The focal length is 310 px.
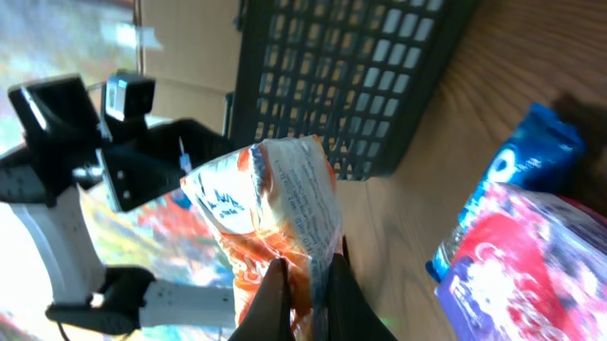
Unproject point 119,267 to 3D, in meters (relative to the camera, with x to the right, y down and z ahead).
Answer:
(-0.307, 0.166, 0.515)

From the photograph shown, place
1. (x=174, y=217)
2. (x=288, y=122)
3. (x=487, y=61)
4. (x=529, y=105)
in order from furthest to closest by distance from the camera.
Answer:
1. (x=174, y=217)
2. (x=288, y=122)
3. (x=487, y=61)
4. (x=529, y=105)

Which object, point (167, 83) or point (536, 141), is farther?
point (167, 83)

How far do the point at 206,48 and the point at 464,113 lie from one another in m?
0.706

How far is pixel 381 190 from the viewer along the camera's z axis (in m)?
0.550

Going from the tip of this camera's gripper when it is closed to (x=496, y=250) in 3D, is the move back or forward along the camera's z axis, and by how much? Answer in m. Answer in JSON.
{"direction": "forward", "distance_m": 0.108}

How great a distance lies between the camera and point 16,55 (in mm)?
853

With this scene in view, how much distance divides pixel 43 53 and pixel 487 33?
1.072m

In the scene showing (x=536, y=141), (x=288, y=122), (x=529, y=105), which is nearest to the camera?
(x=536, y=141)

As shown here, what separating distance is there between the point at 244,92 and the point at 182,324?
0.375m

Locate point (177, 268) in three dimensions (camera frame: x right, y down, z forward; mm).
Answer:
(-524, 424, 1305)

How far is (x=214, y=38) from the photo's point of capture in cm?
82.1

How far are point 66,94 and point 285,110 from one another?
0.253 metres

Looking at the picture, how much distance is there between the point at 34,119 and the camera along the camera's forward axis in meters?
0.336

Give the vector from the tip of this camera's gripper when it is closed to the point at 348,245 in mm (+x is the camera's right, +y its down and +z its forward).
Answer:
(104, 132, 573)

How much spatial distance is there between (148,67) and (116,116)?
63.8 cm

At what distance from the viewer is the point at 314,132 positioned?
0.457m

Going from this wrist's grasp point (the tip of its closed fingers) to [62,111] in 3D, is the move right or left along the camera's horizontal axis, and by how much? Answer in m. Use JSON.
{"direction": "left", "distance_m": 0.259}

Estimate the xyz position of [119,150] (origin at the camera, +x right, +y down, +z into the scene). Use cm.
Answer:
(-17.2, -1.8, 28.9)

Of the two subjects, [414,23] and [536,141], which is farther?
[414,23]

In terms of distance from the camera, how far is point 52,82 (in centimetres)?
32.4

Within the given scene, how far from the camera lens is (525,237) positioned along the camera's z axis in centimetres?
18.7

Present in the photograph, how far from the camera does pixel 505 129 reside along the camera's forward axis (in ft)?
0.955

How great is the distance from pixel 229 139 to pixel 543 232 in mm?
323

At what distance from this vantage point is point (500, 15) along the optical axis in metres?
0.327

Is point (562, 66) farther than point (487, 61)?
No

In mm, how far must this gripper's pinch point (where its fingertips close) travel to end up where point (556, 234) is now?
162
